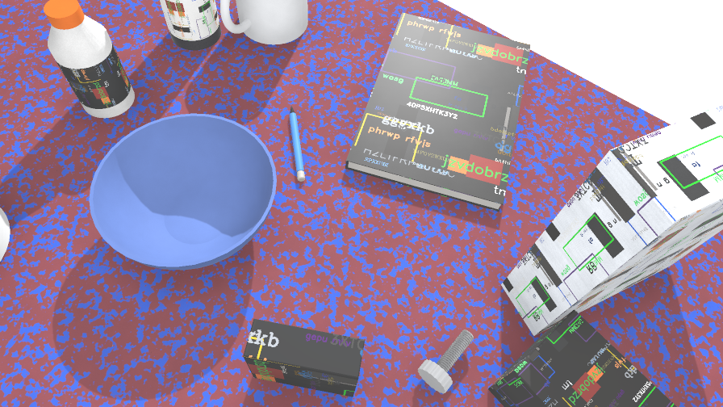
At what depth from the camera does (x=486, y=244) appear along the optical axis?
0.515 m

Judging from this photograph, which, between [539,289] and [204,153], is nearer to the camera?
[539,289]

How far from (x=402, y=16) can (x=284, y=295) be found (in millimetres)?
389

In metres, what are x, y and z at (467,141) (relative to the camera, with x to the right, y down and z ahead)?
(0.115, -0.067, 0.559)

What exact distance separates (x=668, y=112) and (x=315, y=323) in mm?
1773

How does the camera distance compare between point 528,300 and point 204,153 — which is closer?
point 528,300

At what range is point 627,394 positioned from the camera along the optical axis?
380 millimetres

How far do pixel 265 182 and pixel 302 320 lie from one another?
133mm

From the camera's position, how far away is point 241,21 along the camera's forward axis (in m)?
0.628

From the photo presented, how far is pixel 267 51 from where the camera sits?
629mm

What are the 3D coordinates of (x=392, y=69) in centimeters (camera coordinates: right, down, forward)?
(3.7, -15.7, 60.6)

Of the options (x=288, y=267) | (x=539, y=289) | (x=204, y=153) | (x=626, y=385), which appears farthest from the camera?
(x=204, y=153)

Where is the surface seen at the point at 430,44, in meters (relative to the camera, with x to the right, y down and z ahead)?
(0.085, -0.196, 0.633)

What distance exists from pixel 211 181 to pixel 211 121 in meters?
0.062

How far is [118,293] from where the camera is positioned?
1.520ft

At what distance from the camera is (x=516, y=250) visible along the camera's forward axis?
0.513 m

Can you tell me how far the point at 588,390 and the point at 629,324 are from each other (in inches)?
5.32

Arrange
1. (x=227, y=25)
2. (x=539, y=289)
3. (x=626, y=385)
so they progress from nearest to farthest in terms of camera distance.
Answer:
(x=626, y=385) < (x=539, y=289) < (x=227, y=25)

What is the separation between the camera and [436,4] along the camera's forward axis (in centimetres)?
69.5

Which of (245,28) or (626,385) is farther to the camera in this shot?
(245,28)

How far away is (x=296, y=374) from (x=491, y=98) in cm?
37.9

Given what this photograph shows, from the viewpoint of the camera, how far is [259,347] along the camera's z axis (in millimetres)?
375

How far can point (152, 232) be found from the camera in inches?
19.20
